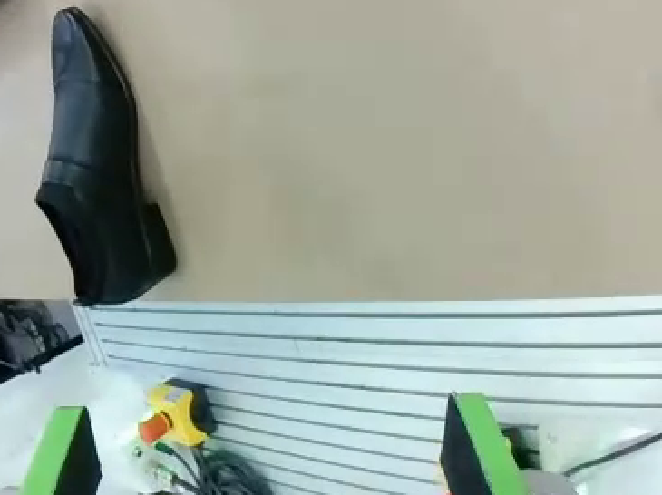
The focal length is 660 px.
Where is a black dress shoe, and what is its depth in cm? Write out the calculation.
Location: (111, 232)
Edge pixels: (52, 24), (125, 301)
Span in the image = √((125 - 52)² + (301 - 24)²) = 286 px
True span ≈ 26.6 cm
Distance = focal length · true span / span in the image = 660 · 26.6 / 286 = 61.4 cm
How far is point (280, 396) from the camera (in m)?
0.826
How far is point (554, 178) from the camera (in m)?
0.353
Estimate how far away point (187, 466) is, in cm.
98.0
